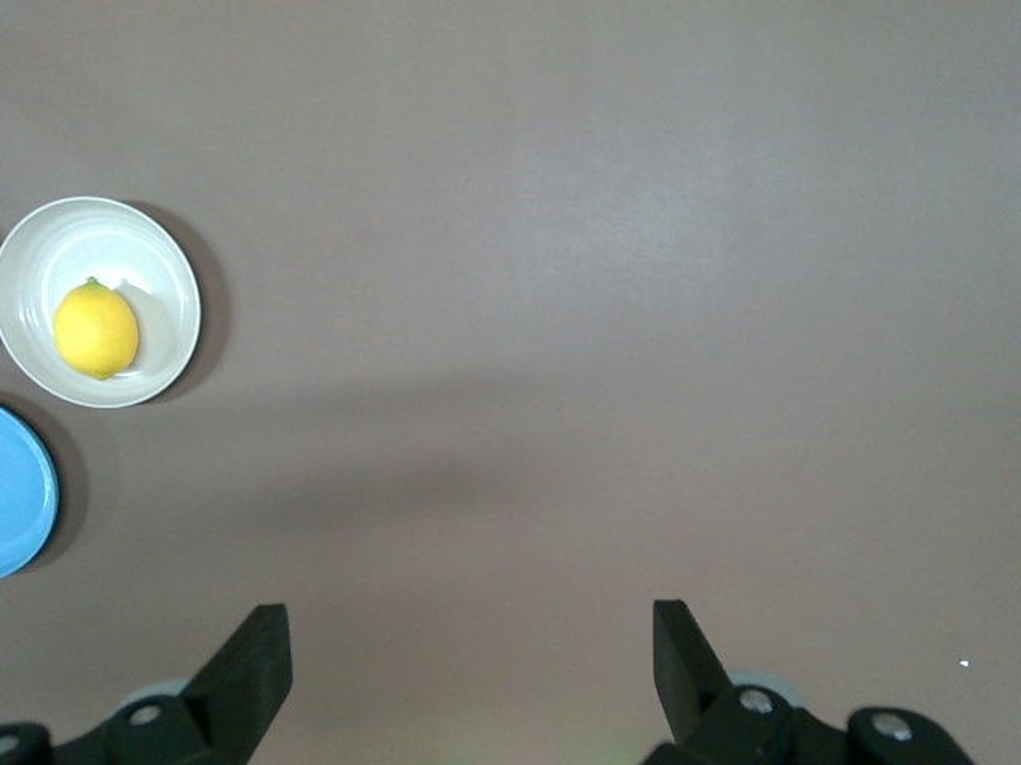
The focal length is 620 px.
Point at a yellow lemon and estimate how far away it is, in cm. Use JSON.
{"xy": [96, 330], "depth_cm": 55.4}
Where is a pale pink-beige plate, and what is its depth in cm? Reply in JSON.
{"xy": [161, 271], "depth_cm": 59.9}
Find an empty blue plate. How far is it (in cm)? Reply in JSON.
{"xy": [19, 496], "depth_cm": 61.4}
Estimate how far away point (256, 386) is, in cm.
61.8
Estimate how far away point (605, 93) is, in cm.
56.2
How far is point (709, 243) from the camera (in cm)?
57.9
